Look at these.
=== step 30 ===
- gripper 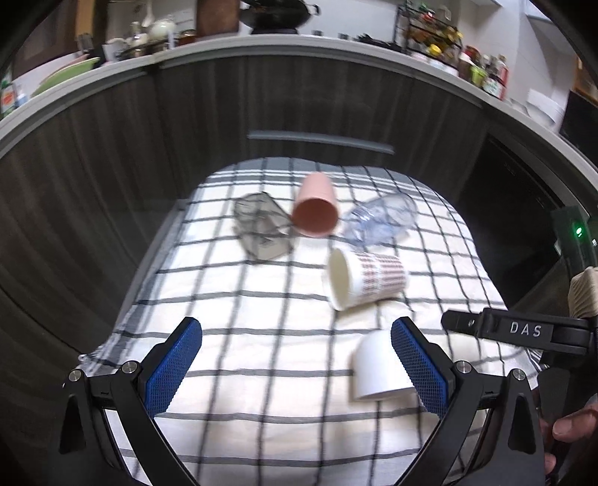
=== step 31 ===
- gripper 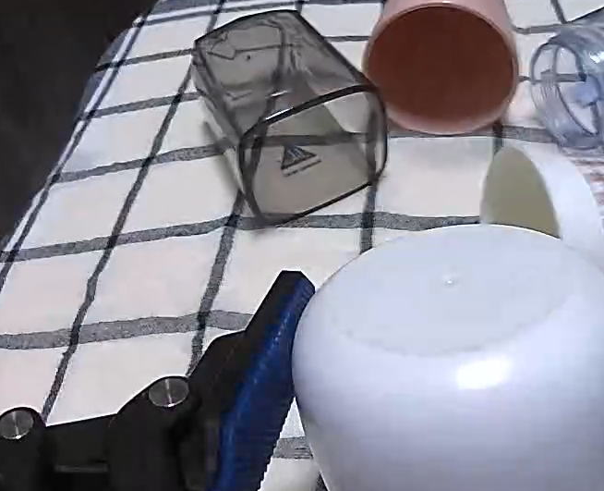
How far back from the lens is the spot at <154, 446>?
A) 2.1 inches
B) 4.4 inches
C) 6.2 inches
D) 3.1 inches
D) 3.1 inches
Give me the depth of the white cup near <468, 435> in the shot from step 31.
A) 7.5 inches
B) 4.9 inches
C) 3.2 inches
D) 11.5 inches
C) 3.2 inches
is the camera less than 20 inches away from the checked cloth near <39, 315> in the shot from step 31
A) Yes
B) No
A) Yes
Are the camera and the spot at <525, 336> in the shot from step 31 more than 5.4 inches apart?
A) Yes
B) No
B) No
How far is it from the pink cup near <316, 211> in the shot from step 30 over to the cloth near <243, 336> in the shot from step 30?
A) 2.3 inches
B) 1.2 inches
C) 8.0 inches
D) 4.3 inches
C) 8.0 inches
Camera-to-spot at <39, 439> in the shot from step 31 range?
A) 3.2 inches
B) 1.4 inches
A) 3.2 inches
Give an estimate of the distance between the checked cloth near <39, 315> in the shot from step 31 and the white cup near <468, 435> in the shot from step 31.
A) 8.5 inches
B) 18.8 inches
A) 8.5 inches
